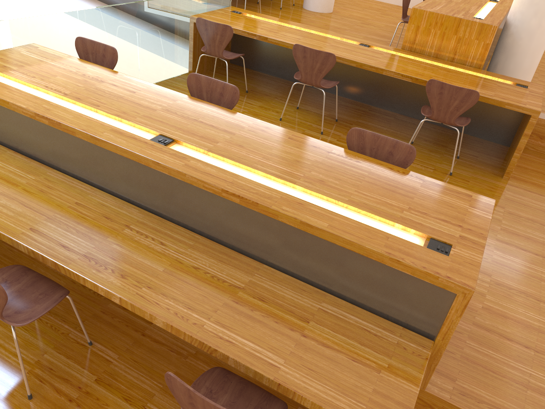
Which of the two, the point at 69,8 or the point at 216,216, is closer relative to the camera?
the point at 216,216

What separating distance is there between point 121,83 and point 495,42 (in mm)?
4211

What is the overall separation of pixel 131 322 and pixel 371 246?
1429mm

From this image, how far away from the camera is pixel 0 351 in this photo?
232 cm

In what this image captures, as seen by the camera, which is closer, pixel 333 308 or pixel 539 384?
pixel 333 308

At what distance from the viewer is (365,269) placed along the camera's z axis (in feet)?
6.35

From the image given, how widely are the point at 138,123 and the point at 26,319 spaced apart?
3.60 ft

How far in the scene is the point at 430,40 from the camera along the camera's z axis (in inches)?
172

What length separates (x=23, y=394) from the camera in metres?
2.15

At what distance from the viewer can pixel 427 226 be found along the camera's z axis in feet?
6.69

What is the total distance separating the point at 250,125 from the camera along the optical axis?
2665 mm

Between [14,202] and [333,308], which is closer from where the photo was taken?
[333,308]

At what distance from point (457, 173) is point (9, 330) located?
10.8ft

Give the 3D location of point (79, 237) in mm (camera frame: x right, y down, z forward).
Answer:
(-890, 151, 2172)

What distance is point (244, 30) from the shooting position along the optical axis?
434 cm

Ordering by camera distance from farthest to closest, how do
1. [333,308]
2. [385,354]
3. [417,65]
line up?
[417,65] > [333,308] > [385,354]

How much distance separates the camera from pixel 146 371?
232cm

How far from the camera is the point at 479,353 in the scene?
2.28m

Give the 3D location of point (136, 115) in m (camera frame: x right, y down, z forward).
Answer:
(-0.75, -0.49, 2.59)

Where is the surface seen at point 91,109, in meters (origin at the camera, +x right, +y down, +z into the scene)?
(-1.00, -0.52, 2.61)

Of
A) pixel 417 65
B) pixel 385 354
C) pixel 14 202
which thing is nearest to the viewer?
pixel 385 354

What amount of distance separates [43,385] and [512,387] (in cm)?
216

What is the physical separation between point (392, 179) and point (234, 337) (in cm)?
112
